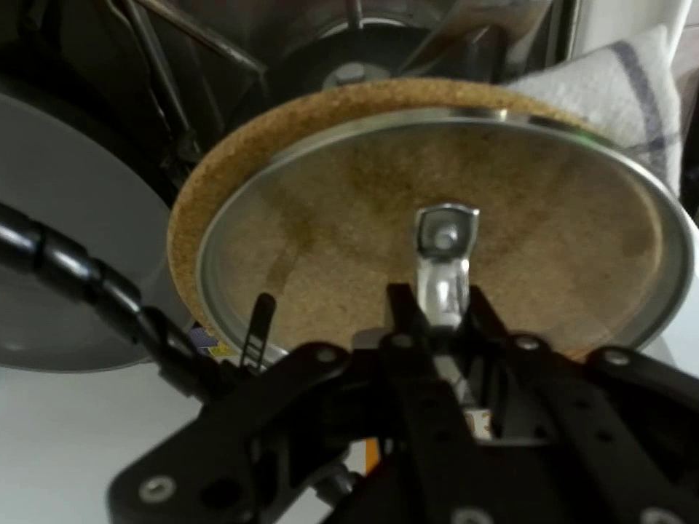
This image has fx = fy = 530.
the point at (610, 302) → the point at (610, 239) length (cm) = 4
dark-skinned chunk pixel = no dark-skinned chunk in view
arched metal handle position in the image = (447, 237)
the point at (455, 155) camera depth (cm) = 15
